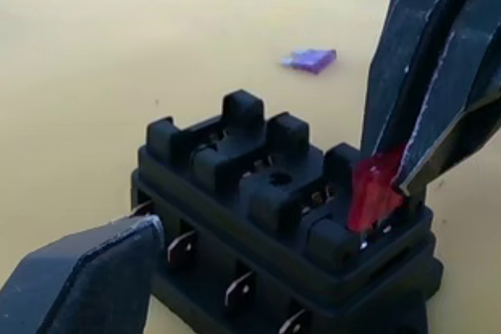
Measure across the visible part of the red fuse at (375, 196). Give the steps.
Real size ~ 1.4 cm
Edges: (375, 155), (375, 225)
Apparent size = 225 - 155 = 70 px
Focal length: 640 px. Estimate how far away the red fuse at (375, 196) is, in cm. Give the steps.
Distance = focal length * real size / apparent size = 640 * 1.4 / 70 = 12.8 cm
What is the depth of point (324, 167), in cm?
14.0
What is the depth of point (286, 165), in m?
0.145
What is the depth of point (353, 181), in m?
0.128
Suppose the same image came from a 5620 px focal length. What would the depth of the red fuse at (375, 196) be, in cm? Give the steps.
Distance = focal length * real size / apparent size = 5620 * 1.4 / 70 = 112.4 cm
